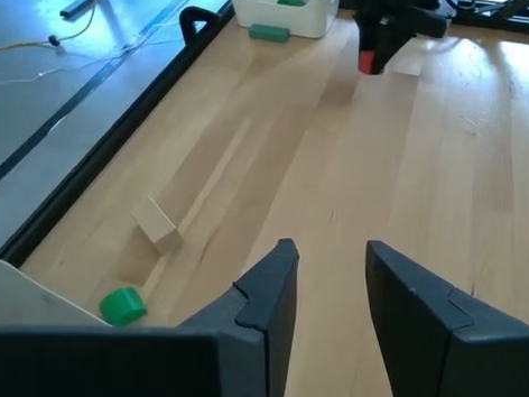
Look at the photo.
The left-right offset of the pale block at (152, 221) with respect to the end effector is 16.9 centimeters to the left.
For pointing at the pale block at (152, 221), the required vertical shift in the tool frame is down.
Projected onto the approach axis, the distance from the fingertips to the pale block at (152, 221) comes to 27.3 centimeters.
